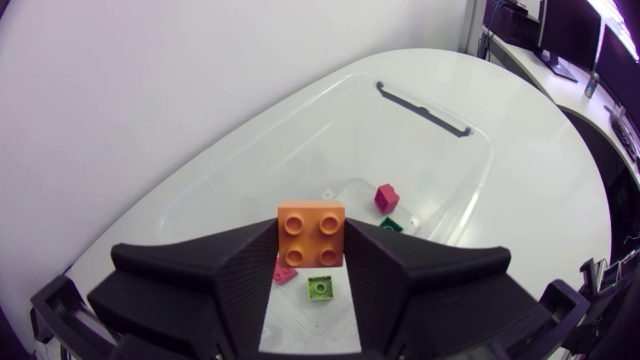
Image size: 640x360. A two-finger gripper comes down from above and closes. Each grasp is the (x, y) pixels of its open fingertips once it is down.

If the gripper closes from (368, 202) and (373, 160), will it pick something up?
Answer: No

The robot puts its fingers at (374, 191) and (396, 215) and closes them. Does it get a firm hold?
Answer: Yes

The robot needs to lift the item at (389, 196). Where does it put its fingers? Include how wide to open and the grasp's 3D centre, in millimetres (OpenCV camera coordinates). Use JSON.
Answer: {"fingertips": [[382, 227], [387, 180]], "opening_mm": 81, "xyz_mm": [114, 60, 328]}

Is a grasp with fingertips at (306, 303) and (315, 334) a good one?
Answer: No

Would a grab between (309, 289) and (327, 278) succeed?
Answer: No

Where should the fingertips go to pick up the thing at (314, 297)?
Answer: [[301, 291], [342, 287]]

